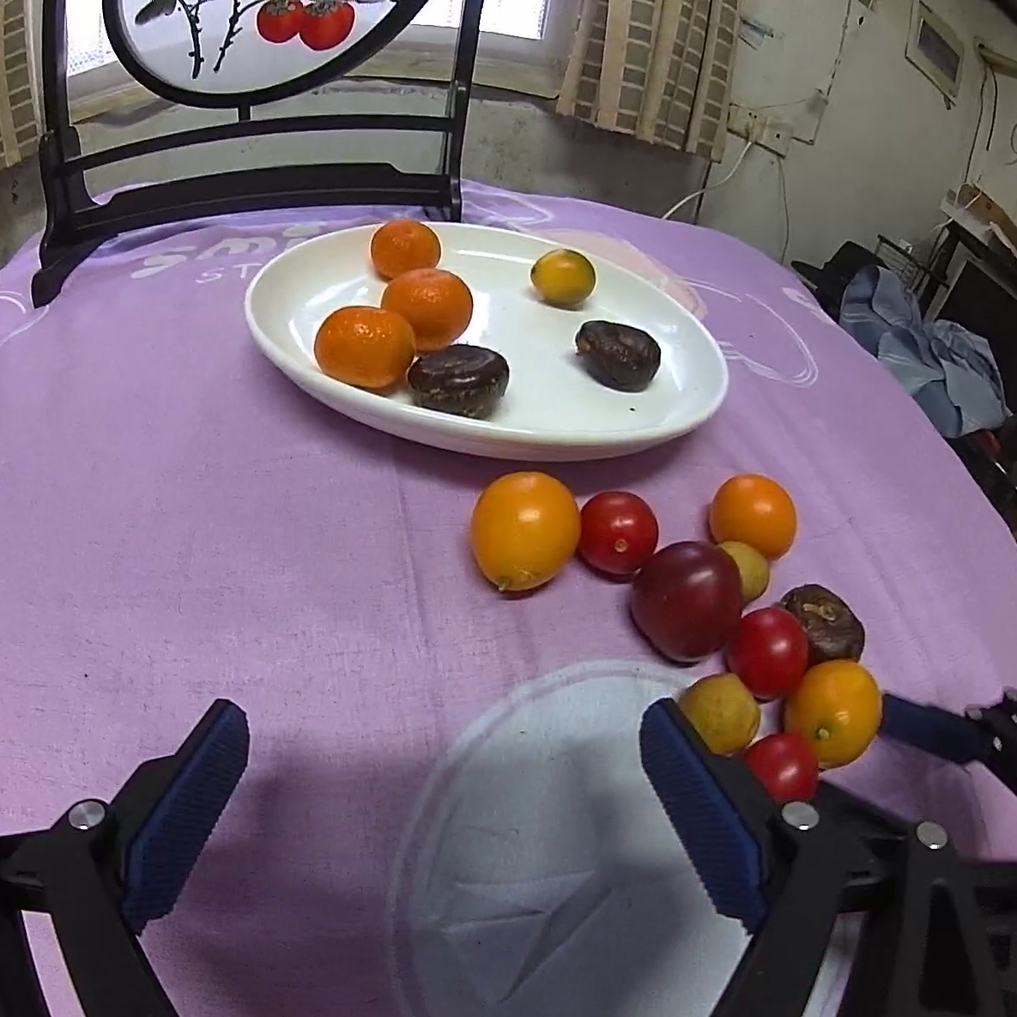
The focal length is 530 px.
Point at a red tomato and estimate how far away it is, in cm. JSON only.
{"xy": [620, 532], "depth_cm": 16.9}
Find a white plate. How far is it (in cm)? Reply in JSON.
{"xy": [553, 412], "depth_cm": 23.2}
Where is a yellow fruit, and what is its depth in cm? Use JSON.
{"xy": [562, 276], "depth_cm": 28.8}
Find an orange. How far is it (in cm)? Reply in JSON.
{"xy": [362, 346], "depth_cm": 19.9}
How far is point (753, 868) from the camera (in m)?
0.06
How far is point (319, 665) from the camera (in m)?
0.15
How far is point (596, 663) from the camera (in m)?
0.16
